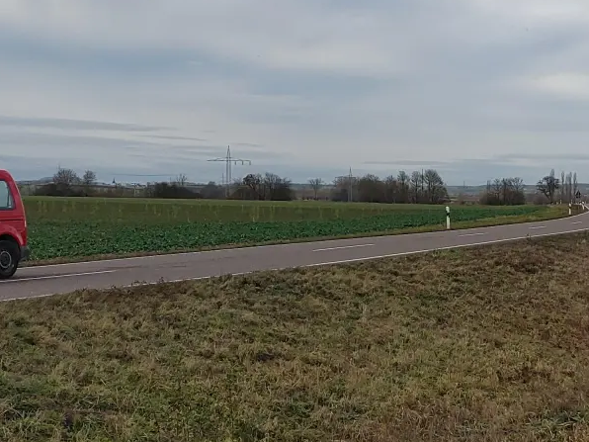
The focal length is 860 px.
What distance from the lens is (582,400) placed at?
355 inches

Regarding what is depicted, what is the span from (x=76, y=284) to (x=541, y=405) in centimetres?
886

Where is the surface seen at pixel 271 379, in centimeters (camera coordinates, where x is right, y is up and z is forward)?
(-29, -211, 1147)

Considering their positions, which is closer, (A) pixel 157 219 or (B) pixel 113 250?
(B) pixel 113 250

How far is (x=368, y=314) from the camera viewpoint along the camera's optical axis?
619 inches

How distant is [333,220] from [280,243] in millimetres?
22225

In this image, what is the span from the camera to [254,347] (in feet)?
41.4

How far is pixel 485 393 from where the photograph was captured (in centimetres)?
1151

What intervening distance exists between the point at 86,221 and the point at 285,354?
38.2 metres

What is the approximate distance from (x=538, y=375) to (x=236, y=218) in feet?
159

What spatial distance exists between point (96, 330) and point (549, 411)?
20.2 ft

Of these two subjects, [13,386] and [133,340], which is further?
[133,340]

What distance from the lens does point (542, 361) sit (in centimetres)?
1347

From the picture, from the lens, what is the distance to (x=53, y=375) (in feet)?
32.6

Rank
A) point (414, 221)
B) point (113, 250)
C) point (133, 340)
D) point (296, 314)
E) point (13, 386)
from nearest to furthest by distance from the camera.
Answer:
point (13, 386), point (133, 340), point (296, 314), point (113, 250), point (414, 221)

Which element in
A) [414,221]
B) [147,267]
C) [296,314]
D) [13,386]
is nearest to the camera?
[13,386]

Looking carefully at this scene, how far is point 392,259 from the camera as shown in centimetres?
2146

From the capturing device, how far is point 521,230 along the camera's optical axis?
36.7m

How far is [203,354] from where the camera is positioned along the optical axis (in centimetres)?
1194

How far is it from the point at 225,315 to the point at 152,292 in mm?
1366

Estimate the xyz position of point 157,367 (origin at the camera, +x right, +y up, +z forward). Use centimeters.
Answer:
(-168, -185, 1102)

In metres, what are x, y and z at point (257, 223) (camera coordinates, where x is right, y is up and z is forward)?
(-1.52, -0.17, 38.14)

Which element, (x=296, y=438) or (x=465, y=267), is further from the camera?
(x=465, y=267)
